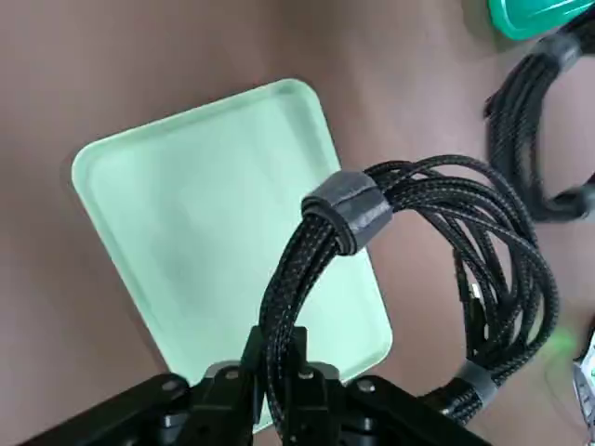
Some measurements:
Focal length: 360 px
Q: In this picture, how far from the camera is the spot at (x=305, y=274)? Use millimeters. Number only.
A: 145
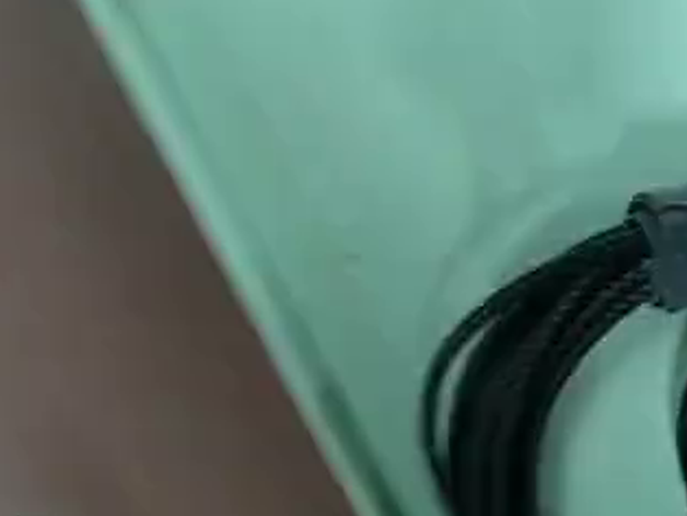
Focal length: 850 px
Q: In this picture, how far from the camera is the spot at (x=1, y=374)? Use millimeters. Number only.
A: 215
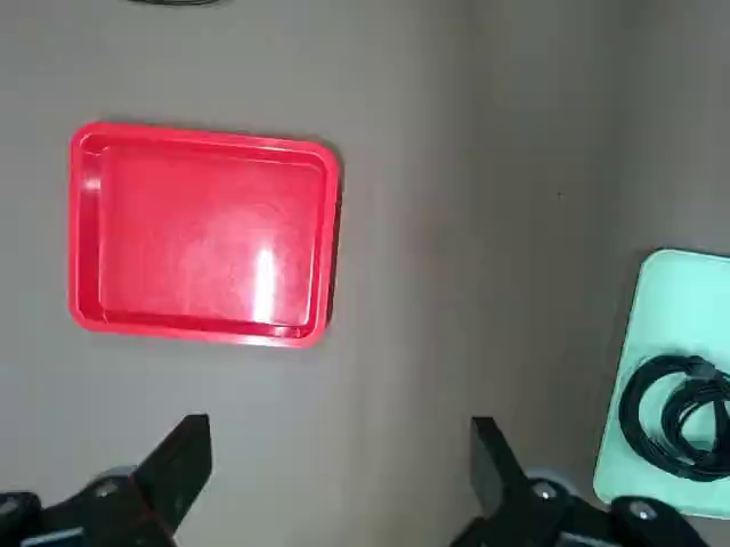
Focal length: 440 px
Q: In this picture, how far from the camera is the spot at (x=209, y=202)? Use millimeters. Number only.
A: 580
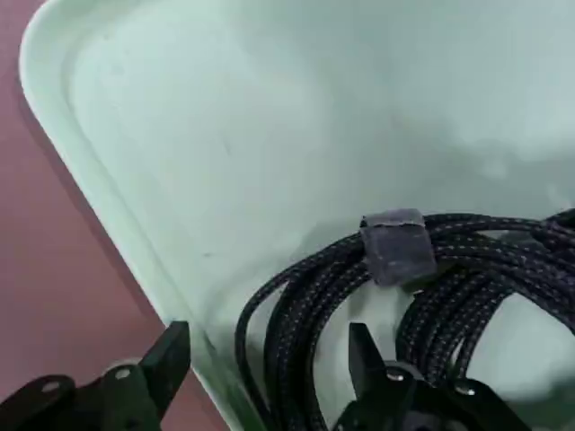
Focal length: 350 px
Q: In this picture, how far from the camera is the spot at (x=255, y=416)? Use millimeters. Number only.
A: 173
